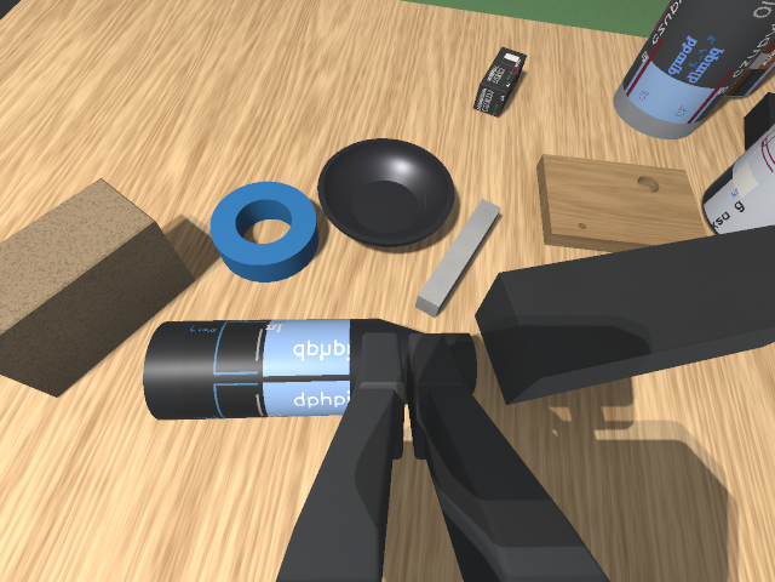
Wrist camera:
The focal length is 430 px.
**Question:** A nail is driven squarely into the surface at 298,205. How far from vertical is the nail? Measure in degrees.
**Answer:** 0

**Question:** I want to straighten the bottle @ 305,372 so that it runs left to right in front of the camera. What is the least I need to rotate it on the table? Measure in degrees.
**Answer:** 2

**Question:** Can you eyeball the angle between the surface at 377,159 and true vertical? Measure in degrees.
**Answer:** 48

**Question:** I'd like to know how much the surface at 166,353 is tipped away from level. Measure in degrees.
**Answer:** 1

